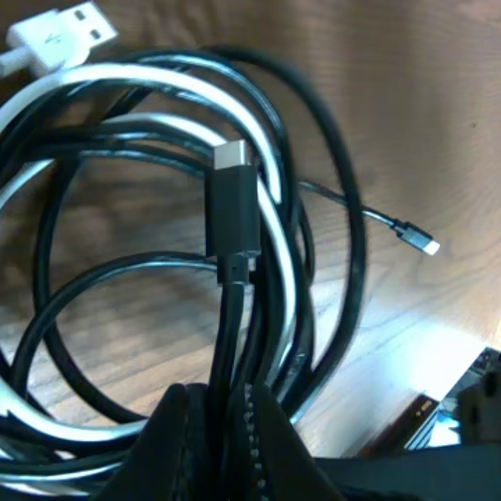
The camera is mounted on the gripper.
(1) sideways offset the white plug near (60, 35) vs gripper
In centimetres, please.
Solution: left 4.0
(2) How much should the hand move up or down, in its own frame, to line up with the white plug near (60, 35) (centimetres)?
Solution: up 7.1
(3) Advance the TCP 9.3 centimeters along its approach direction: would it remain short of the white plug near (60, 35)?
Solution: no
